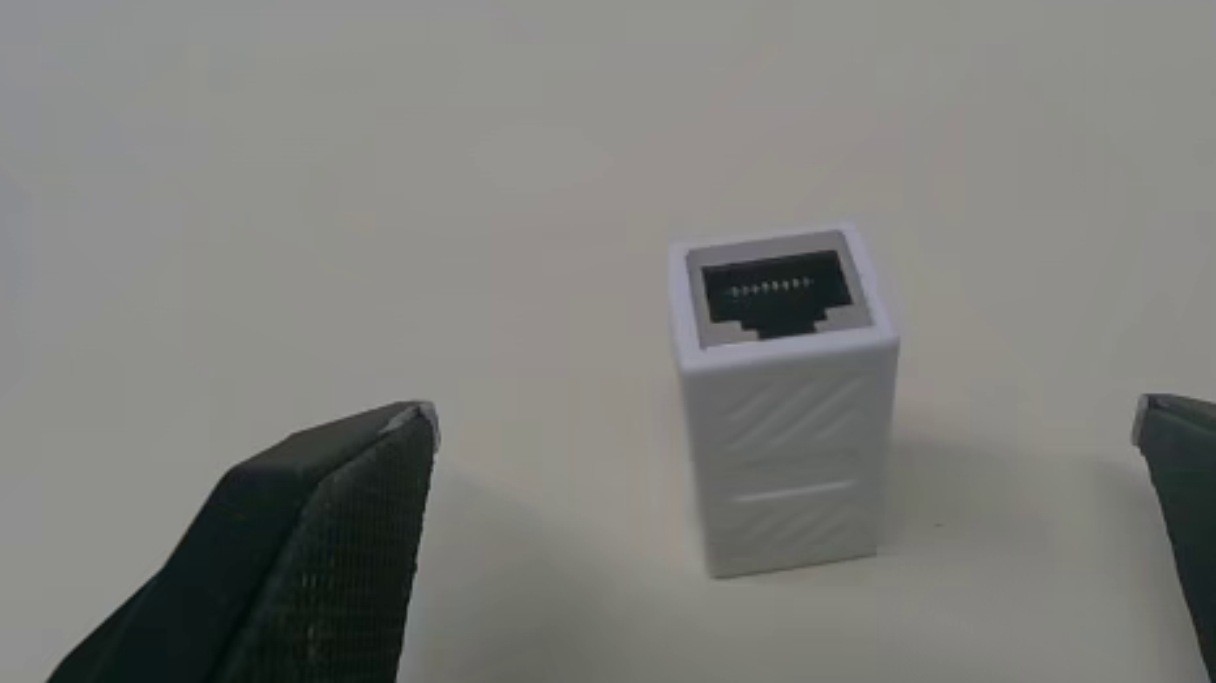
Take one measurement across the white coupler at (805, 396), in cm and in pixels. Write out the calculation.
Real span: about 2.0 cm
Edges: (686, 413), (892, 384)
Apparent span = sqrt((892 - 686)^2 + (413 - 384)^2) = 208 px
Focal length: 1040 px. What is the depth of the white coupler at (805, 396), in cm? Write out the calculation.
Depth = focal length * real span / apparent span = 1040 * 2.0 / 208 = 10.0 cm
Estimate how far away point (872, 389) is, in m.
0.098
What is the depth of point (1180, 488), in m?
0.092
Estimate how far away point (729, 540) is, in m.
0.110
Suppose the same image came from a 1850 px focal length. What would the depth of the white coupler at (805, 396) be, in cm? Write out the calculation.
Depth = focal length * real span / apparent span = 1850 * 2.0 / 208 = 17.8 cm
